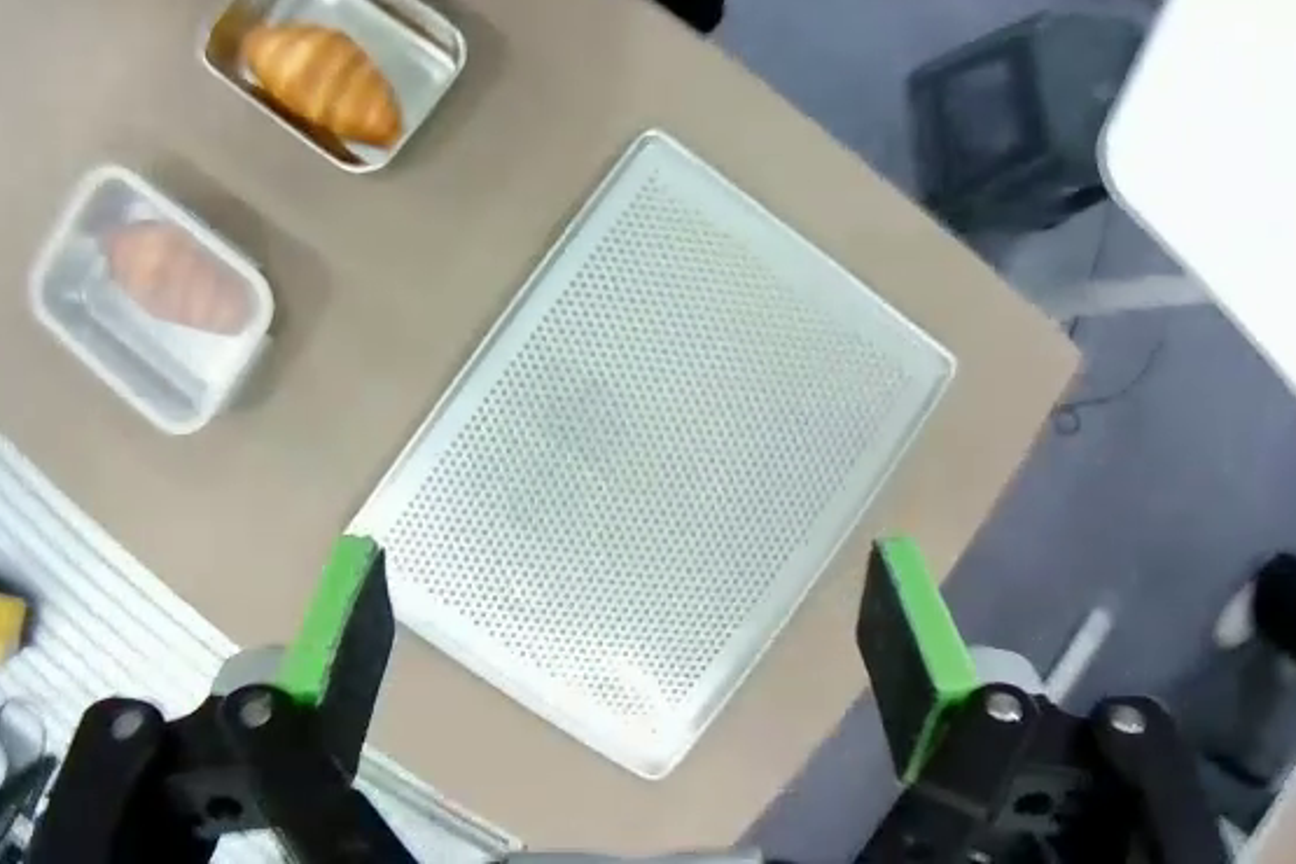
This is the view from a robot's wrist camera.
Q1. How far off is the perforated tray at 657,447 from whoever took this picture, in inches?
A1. 24.2 in

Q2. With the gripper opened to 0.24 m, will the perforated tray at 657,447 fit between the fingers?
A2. no

